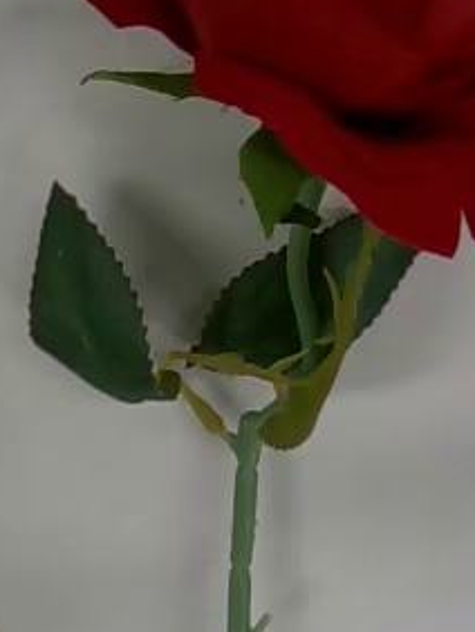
How far does the camera sit from pixel <162, 516>?
(A) 22.9 centimeters
(B) 14.5 centimeters
Answer:
(A)
How far does the camera sit from pixel <25, 550>?
(A) 110.2 centimeters
(B) 23.6 centimeters
(C) 51.0 centimeters
Answer:
(B)
How far does the camera sit from pixel <59, 409>?
(A) 45.1 centimeters
(B) 14.8 centimeters
(C) 31.1 centimeters
(D) 21.4 centimeters
Answer:
(D)
How far does the camera sit from pixel <213, 209>?
(A) 19.0 centimeters
(B) 27.6 centimeters
Answer:
(A)
How far does the camera sit from pixel <39, 3>?
(A) 17.2 centimeters
(B) 26.8 centimeters
(C) 11.0 centimeters
Answer:
(A)
